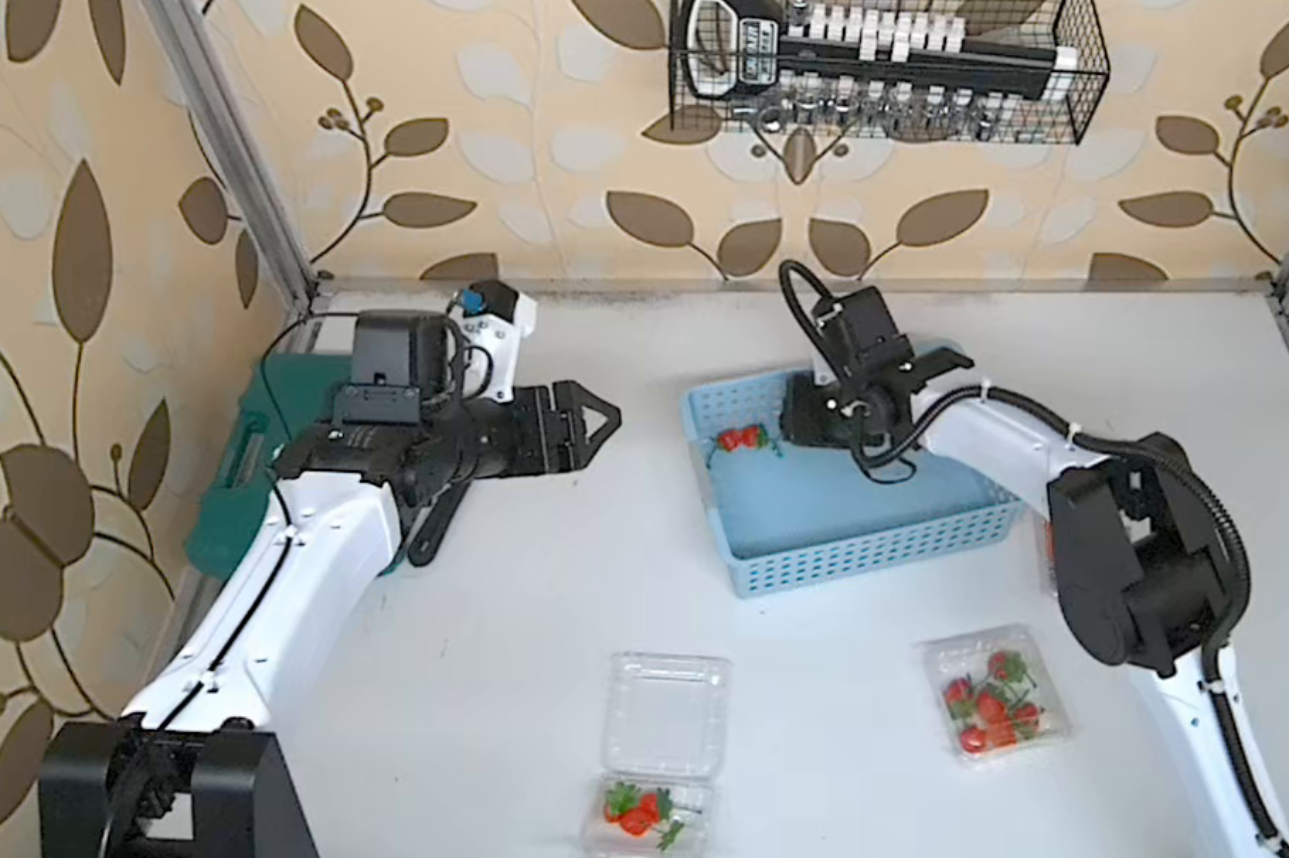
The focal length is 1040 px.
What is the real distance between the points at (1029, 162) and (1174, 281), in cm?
27.2
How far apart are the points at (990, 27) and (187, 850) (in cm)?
89.8
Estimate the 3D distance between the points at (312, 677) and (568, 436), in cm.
28.2
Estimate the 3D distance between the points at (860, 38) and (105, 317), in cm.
69.1
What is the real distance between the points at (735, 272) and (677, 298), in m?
0.089
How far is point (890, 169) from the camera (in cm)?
114.4
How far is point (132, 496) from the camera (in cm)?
95.7
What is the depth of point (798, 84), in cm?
89.8
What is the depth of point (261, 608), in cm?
50.2
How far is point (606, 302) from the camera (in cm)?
123.5
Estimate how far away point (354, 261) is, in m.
1.260
